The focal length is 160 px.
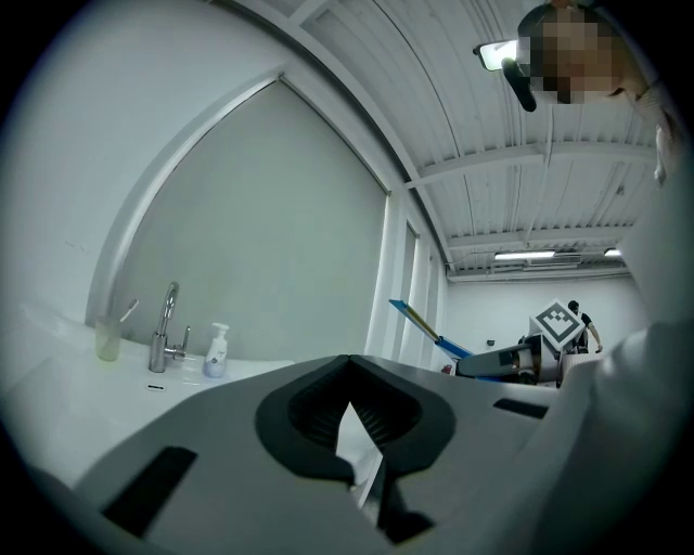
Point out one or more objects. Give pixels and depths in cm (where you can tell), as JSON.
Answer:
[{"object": "white bench", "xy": [66, 397]}, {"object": "faucet", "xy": [159, 332]}, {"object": "blue squeegee", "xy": [419, 321], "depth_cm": 19.3}]

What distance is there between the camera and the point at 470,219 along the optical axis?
2.17 metres

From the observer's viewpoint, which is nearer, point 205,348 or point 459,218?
point 205,348

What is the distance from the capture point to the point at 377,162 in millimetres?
1386

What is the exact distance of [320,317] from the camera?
985mm

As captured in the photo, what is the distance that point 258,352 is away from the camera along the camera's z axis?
2.248ft

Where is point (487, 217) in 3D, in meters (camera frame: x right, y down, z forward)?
(2.177, -0.944, 1.998)

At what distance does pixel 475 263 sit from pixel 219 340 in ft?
14.57

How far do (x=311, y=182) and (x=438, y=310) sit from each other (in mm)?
2831

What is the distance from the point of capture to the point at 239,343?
0.62 metres

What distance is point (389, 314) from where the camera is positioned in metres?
1.34

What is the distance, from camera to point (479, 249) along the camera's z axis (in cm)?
273.1

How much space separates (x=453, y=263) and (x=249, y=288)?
148.54 inches

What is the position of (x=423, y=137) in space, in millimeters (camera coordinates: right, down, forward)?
(777, -1436, 1271)

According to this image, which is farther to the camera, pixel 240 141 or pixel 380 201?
pixel 380 201

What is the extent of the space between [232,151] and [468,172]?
2054 mm

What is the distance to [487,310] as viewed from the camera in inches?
119.76

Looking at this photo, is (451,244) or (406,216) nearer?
(406,216)
